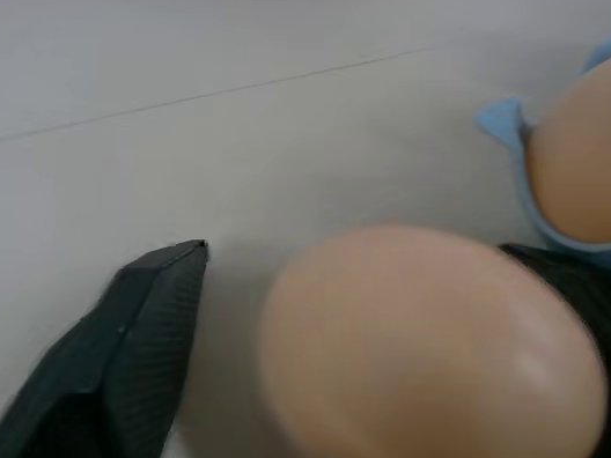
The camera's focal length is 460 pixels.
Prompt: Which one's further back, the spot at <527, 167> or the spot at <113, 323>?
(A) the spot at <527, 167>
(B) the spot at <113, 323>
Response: (A) the spot at <527, 167>

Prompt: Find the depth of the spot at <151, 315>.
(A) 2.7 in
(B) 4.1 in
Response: (A) 2.7 in

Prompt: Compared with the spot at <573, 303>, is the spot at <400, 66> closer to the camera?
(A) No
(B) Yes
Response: (A) No

